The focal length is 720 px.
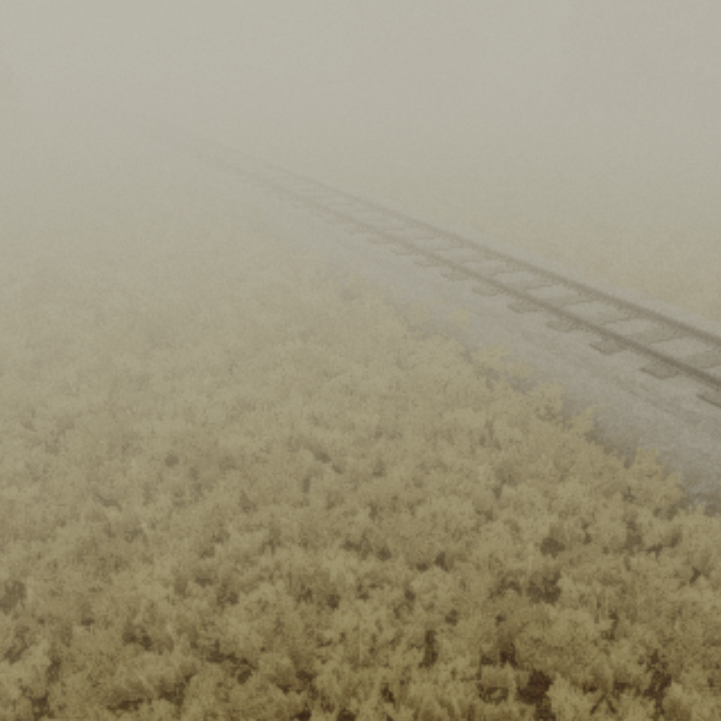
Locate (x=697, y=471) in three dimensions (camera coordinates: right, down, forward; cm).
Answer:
(446, 146, 897)

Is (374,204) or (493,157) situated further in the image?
(493,157)

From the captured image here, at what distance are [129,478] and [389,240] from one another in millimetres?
11655

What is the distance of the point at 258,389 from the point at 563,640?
7285 mm

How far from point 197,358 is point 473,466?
544cm

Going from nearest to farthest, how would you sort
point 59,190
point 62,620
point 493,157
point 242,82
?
1. point 62,620
2. point 59,190
3. point 493,157
4. point 242,82

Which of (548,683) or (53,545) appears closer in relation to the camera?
(548,683)

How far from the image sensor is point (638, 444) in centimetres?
981

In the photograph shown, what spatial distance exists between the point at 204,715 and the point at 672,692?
4.09 metres

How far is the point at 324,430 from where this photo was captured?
10.3m

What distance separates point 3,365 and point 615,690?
11503 mm

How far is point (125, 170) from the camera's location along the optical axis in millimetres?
30277

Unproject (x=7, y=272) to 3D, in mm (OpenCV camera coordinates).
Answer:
(-7572, -1735, 17479)

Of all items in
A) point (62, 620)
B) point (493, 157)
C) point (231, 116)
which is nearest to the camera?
point (62, 620)

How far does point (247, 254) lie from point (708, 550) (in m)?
14.7

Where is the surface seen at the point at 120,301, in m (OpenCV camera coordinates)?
(-4.64, -1.02, 15.45)

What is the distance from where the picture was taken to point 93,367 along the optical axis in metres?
12.9

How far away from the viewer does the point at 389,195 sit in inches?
1059

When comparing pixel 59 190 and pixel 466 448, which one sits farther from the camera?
pixel 59 190

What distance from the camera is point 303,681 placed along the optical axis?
21.3ft
